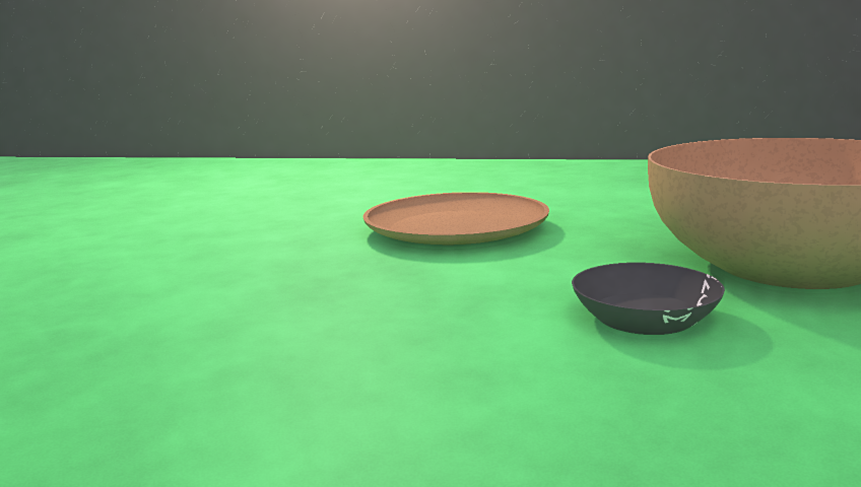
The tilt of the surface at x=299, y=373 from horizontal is 0 deg.
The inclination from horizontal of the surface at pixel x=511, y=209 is 24 deg.
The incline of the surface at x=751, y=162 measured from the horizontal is 82 deg.
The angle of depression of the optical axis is 16 deg.
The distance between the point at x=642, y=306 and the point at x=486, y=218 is 22 cm.
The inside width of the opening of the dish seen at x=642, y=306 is 7 cm.
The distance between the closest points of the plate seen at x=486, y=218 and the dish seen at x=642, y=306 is 10 cm.
